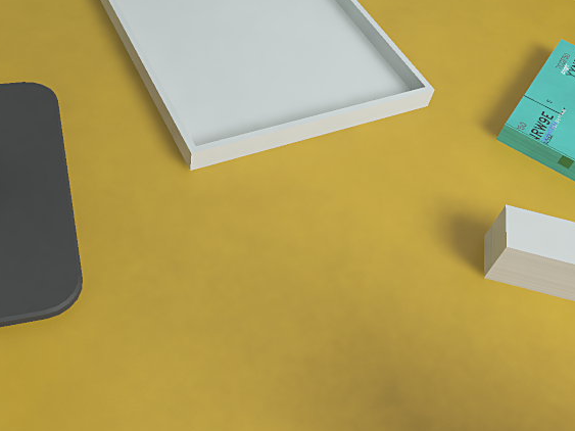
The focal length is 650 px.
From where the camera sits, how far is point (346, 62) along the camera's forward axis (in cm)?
62.1

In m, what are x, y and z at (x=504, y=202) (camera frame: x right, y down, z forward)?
(0.179, -0.011, 0.546)

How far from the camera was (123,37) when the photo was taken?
0.588m

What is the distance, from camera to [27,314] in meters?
0.410

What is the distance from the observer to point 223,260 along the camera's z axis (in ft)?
1.538

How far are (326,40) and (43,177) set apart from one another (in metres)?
0.306

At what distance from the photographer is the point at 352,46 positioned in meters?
0.638

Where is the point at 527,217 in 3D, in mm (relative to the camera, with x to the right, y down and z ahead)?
(176, 1, 484)

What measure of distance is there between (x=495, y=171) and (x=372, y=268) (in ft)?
0.532

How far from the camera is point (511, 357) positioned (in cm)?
45.8

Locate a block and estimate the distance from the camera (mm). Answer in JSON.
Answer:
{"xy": [546, 254], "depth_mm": 465}

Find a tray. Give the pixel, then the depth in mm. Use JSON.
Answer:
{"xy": [251, 46], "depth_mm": 614}

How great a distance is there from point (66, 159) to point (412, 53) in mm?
350

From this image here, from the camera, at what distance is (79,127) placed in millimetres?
524

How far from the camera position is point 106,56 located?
1.901ft
